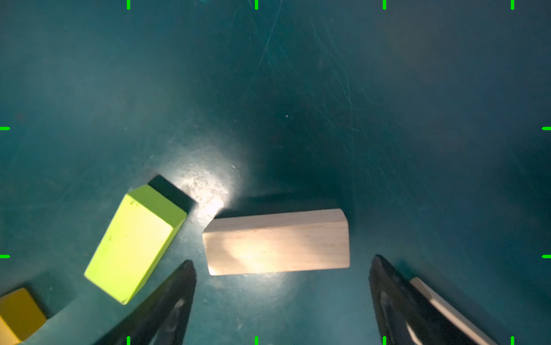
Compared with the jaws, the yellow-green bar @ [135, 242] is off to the left.
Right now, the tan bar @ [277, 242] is one centimetre from the gripper tips.
